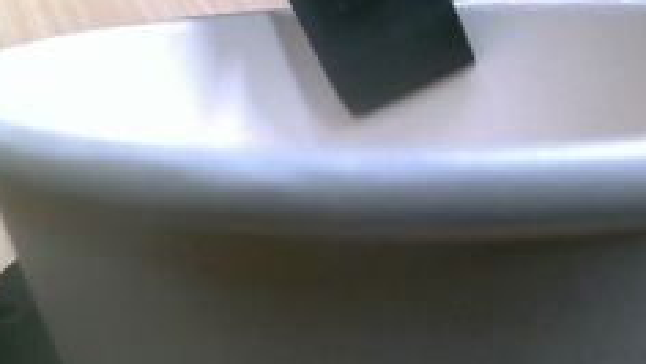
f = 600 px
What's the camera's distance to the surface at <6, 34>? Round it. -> The surface at <6, 34> is at a depth of 24 cm.
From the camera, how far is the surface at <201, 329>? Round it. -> The depth of the surface at <201, 329> is 5 cm.
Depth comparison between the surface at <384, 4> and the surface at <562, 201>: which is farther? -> Depth comparison of the surface at <384, 4> and the surface at <562, 201>: the farther is the surface at <384, 4>.
